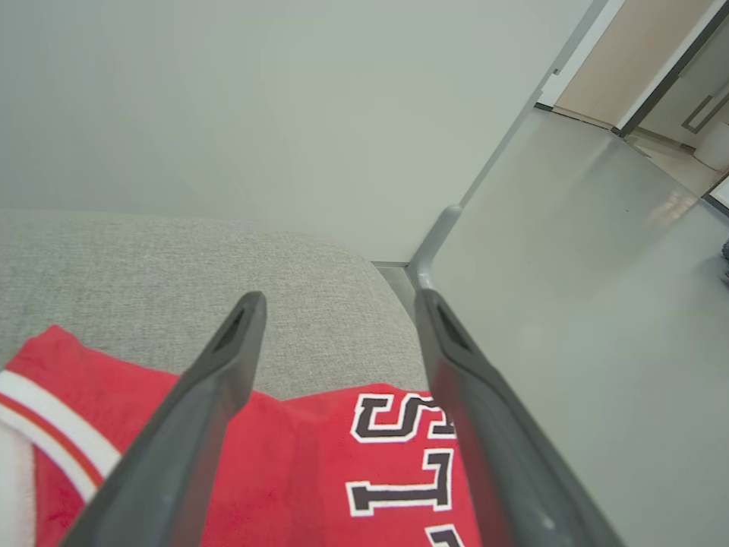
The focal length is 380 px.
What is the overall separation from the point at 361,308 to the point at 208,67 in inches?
13.89

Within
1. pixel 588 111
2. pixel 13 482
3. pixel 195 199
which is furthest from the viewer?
pixel 588 111

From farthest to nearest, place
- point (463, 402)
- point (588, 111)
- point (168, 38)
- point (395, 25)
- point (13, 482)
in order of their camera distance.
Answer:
point (588, 111)
point (395, 25)
point (168, 38)
point (13, 482)
point (463, 402)

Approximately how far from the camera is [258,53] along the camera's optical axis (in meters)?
0.43

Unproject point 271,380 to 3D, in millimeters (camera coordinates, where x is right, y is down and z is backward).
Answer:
(-51, 59, -203)

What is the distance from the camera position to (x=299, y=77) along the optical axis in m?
0.47

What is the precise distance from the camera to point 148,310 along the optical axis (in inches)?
8.03

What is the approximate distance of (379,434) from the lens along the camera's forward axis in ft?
0.58

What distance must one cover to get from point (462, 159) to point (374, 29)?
286 millimetres

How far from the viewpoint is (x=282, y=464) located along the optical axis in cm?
14.8

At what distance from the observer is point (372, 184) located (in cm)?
64.4

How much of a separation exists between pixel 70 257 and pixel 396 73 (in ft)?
1.49

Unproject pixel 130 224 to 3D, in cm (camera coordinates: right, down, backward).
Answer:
(-16.6, -3.5, -25.0)

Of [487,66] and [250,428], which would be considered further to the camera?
[487,66]

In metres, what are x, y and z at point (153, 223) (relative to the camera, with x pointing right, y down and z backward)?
(-0.155, -0.036, -0.262)

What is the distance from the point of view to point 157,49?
1.280 ft

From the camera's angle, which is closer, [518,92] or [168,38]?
[168,38]

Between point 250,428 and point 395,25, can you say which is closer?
point 250,428

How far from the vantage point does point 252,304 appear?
100mm

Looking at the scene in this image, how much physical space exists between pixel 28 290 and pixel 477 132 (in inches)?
24.91

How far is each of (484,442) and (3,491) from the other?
0.502 ft

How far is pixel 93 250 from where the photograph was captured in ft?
0.72

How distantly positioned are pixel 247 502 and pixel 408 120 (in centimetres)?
55.1
